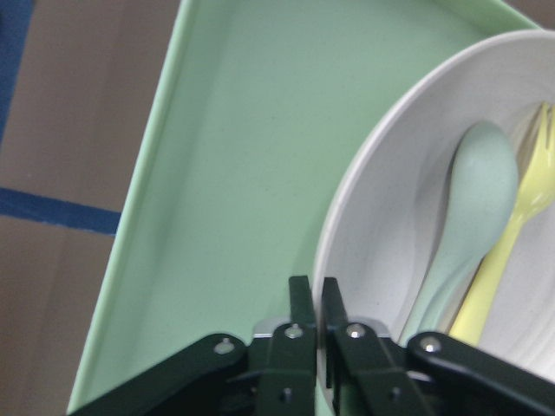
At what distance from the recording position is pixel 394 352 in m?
0.106

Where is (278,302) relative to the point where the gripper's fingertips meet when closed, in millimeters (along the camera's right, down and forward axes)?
(-14, 6, 27)

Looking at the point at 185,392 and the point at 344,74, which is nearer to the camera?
the point at 185,392

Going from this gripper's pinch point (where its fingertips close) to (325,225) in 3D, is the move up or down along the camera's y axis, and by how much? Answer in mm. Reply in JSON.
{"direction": "up", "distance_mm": 31}

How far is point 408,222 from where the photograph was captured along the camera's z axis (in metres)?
0.190

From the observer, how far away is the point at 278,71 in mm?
163

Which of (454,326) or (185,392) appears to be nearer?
(185,392)

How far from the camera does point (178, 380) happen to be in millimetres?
93

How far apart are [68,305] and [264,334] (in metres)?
0.085

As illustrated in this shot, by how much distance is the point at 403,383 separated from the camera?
8.4cm

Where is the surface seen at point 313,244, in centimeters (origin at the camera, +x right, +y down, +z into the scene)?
(1.3, 1.8, 18.6)

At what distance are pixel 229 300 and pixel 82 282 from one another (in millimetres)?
59

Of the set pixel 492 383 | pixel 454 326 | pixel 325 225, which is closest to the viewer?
pixel 492 383

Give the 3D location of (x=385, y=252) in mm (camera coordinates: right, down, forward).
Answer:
(47, 21, 189)

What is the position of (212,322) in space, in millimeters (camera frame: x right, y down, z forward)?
(-32, 51, 177)

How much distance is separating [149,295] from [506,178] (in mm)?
166

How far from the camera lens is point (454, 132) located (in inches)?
7.16

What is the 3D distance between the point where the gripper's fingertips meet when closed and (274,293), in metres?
0.030

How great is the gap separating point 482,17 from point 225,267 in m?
0.165

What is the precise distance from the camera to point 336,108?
0.576 feet

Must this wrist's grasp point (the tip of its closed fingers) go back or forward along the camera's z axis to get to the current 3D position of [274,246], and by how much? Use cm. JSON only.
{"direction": "forward", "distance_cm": 2.0}

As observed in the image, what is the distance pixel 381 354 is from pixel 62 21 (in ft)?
0.471

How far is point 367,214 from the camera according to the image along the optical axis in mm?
173

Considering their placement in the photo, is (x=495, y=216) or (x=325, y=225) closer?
(x=325, y=225)

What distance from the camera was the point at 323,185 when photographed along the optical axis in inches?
7.15

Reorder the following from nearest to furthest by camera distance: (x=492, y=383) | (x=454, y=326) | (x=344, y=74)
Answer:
(x=492, y=383)
(x=344, y=74)
(x=454, y=326)

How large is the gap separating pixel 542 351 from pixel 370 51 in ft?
0.645
